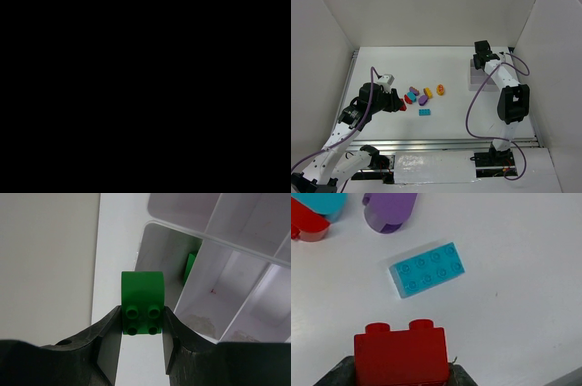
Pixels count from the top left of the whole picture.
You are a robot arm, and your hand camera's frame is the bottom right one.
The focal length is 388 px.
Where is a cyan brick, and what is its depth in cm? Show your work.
Location: (427, 270)
Endpoints: (394, 282), (459, 256)
Size in the image = √((459 − 394)² + (282 − 256)²) = 70 px
Actual size ≈ 6.7 cm
Depth = focal length × actual size ÷ size in the image = 388 × 6.7 ÷ 70 = 37.1 cm
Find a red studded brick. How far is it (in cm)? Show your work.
Location: (401, 365)
Endpoints: (355, 367), (447, 359)
Size in the image = √((447 − 355)² + (367 − 359)²) = 92 px
Actual size ≈ 3.2 cm
Depth = focal length × actual size ÷ size in the image = 388 × 3.2 ÷ 92 = 13.5 cm
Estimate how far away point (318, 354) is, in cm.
34.0
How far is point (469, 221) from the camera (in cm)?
39.2
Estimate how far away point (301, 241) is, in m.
0.340
